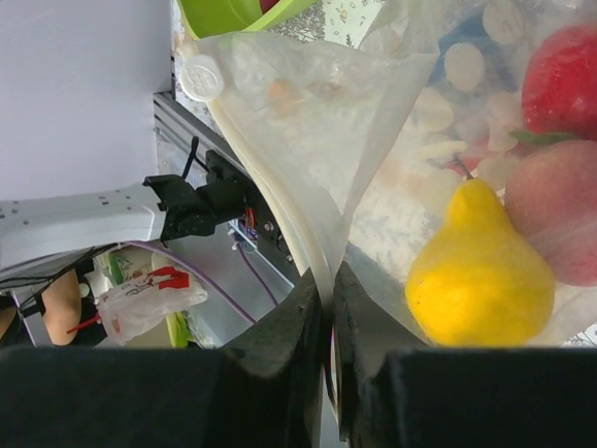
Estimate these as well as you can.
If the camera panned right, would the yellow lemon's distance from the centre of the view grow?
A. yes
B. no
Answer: B
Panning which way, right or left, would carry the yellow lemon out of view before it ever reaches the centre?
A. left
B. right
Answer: A
